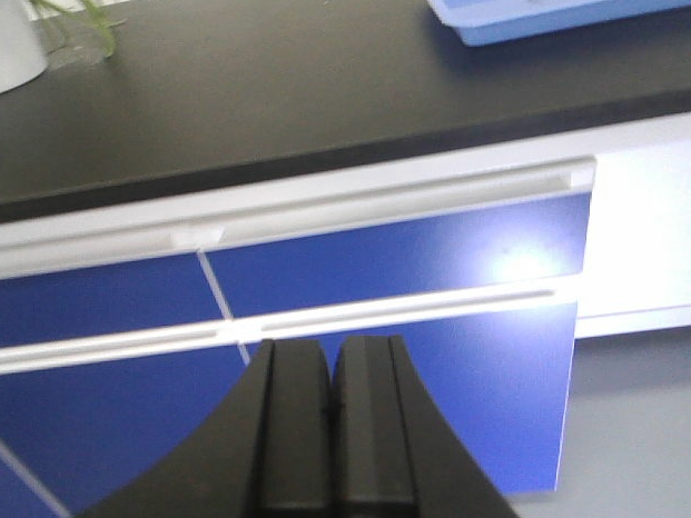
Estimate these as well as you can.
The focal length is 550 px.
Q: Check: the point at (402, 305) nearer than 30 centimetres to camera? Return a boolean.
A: False
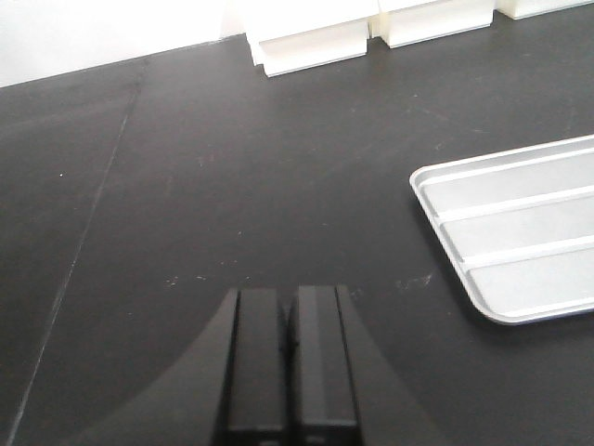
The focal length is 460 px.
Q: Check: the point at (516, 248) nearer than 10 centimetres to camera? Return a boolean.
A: False
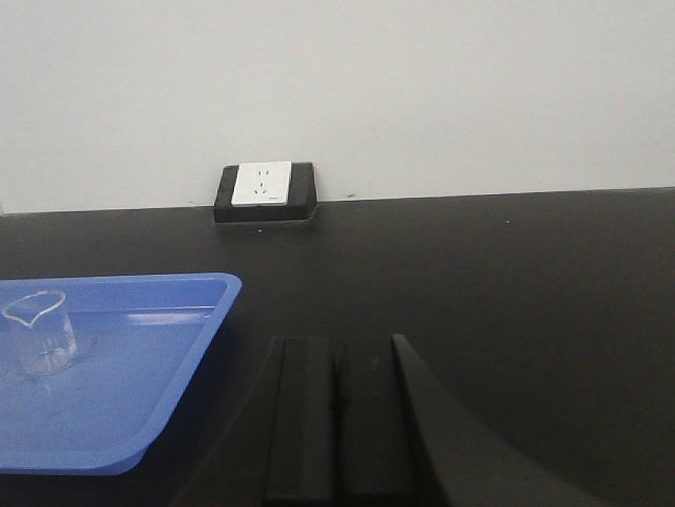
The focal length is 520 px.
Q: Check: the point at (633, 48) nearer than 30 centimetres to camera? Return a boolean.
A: False
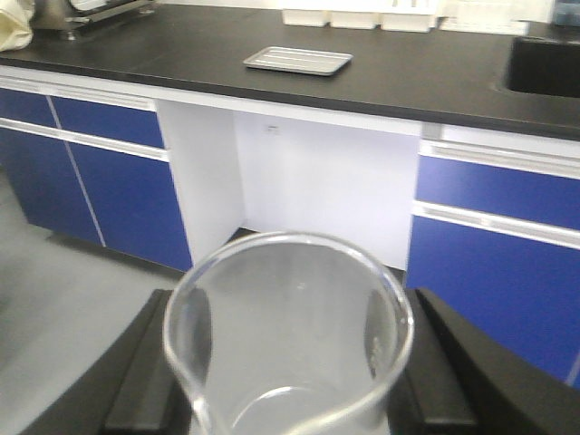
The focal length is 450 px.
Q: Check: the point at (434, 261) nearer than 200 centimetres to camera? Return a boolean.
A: True
